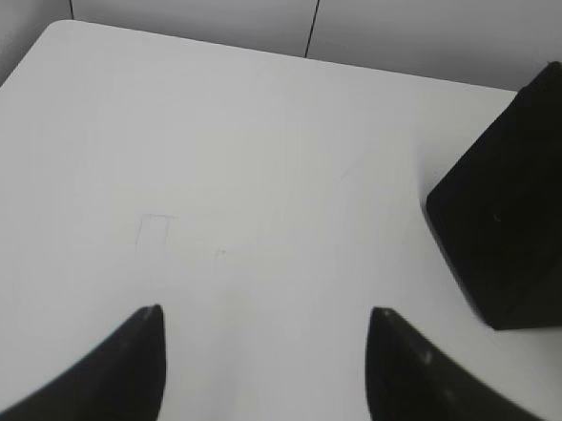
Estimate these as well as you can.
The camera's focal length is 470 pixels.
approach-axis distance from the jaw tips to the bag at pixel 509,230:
10.0 inches.
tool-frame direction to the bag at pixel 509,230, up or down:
Down.
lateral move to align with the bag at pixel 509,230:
Right: 7.8 inches.
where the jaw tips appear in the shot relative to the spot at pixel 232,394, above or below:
Above.
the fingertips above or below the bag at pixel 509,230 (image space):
Below.
